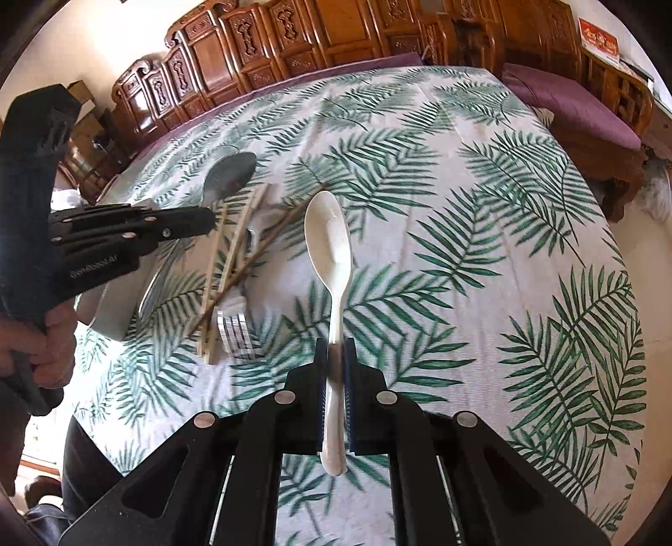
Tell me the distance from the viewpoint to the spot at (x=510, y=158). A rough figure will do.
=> 21 centimetres.
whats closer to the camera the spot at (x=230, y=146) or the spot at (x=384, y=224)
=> The spot at (x=384, y=224).
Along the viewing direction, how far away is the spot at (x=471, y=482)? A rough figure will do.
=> 4 centimetres.
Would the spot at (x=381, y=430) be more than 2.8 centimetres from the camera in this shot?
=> Yes.
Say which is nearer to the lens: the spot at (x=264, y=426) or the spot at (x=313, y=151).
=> The spot at (x=264, y=426).
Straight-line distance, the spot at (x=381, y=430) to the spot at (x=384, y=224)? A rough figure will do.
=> 18 centimetres.
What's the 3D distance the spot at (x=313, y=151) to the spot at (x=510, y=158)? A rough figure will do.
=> 24 centimetres.
